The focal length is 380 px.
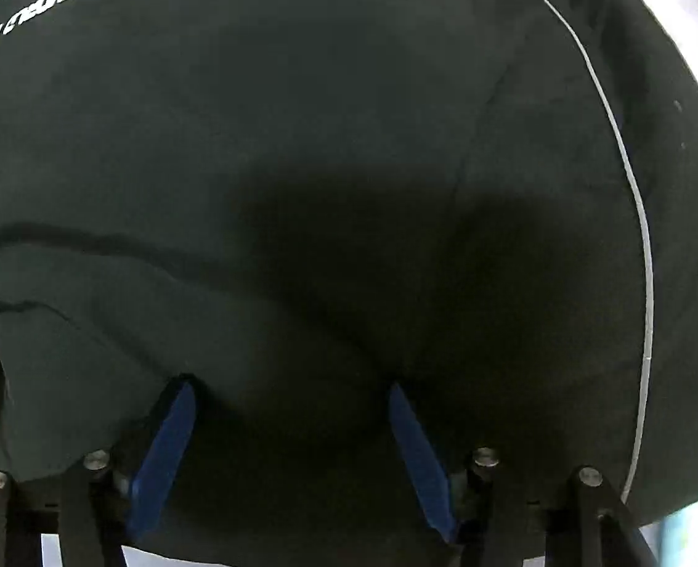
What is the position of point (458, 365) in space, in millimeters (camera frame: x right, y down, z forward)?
(37, 27, 121)

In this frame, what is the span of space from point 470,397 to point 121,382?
123mm

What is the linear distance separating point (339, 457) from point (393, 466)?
0.75 inches

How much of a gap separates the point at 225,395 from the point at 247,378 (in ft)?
0.03

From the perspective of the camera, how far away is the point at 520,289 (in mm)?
121

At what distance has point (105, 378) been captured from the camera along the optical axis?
114mm

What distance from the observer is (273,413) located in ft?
0.39

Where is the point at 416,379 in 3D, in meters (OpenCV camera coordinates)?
(0.023, 0.031, 0.121)

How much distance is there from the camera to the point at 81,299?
0.11 meters

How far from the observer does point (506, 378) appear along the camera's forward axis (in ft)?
0.39

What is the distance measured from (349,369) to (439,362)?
30 mm

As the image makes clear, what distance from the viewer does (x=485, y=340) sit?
0.12 meters

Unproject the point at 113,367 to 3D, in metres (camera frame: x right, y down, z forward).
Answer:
(-0.084, 0.030, 0.115)

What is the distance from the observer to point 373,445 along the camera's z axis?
0.397ft

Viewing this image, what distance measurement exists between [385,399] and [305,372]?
0.03m

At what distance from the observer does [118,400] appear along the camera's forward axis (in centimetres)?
11.4

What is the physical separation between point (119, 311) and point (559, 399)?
161 millimetres

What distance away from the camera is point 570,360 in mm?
119
